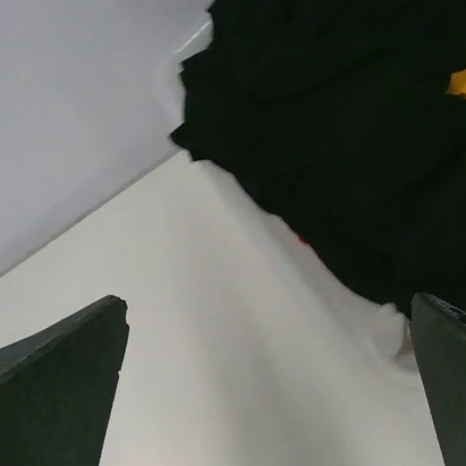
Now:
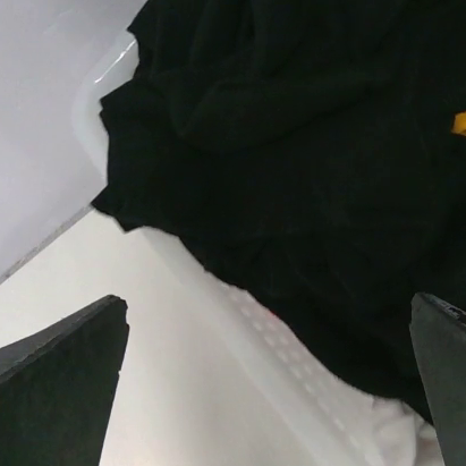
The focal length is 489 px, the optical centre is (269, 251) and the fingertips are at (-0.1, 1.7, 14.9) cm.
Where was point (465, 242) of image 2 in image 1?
[450, 174]
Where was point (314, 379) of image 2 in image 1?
[331, 291]
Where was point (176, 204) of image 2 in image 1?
[234, 140]
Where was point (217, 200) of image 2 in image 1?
[266, 138]
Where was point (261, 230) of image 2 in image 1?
[297, 161]
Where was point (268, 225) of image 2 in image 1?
[303, 156]
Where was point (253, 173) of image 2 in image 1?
[295, 116]
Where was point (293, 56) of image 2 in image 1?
[330, 24]
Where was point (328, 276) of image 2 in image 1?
[345, 199]
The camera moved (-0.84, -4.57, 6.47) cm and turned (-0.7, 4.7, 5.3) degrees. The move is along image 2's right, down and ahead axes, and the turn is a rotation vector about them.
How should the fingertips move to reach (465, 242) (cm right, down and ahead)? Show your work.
In image 1: (450, 174)
Lens distortion: small
Without the rotation = (450, 174) rotated by (0.7, -4.7, -5.3) degrees = (398, 156)
Disparity in y = 156 - 242 = -86 px
Pixels from centre = 156 - 251 = -95 px
Depth = (focal length · move down - pixels from centre · move ahead) / disparity = (489 · (-4.57) - (-95) · 6.47) / (-86) = (-2234.73 - (-614.65)) / (-86) = -1620.08 / (-86) = 18.8 cm
Right of the camera = (x - centre x) · depth / focal length = (465 - 269) · 18.8 / 489 = 7.5 cm
Down from the camera = (y - centre y) · depth / focal length = (242 - 251) · 18.8 / 489 = -0.3 cm
From the fingertips = (right, down, depth) - fingertips = (7.5, -0.3, 18.8) - (-0.1, 1.7, 14.9) = (7.6, -2.0, 3.9) cm
If I closed now, would that point be between the fingertips? no
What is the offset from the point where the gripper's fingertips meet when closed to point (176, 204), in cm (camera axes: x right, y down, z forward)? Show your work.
In image 1: (234, 140)
Lens distortion: small
Without the rotation = (234, 140) rotated by (0.7, -4.7, -5.3) degrees = (183, 138)
Disparity in y = 138 - 204 = -66 px
Pixels from centre = 138 - 251 = -113 px
Depth = (focal length · move down - pixels from centre · move ahead) / disparity = (489 · (-4.57) - (-113) · 6.47) / (-66) = (-2234.73 - (-731.11)) / (-66) = -1503.62 / (-66) = 22.8 cm
Right of the camera = (x - centre x) · depth / focal length = (176 - 269) · 22.8 / 489 = -4.3 cm
Down from the camera = (y - centre y) · depth / focal length = (204 - 251) · 22.8 / 489 = -2.2 cm
From the fingertips = (right, down, depth) - fingertips = (-4.3, -2.2, 22.8) - (-0.1, 1.7, 14.9) = (-4.2, -3.9, 7.9) cm
If I closed now, would that point be between the fingertips? no
